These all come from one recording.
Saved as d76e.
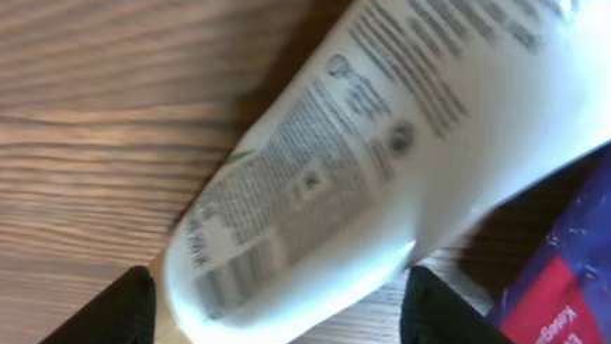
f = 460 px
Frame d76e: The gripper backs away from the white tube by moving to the left.
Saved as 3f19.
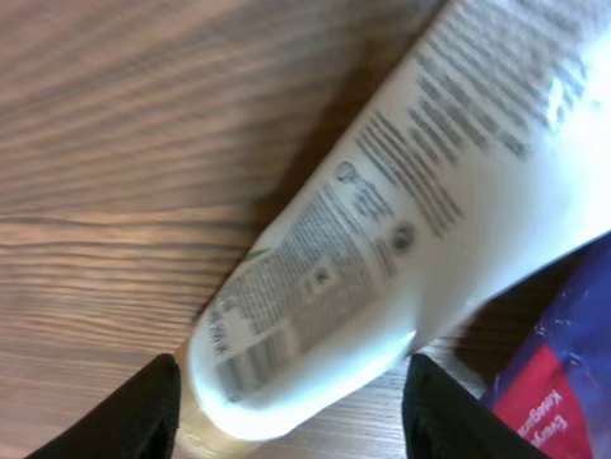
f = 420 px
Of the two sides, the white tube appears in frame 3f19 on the right.
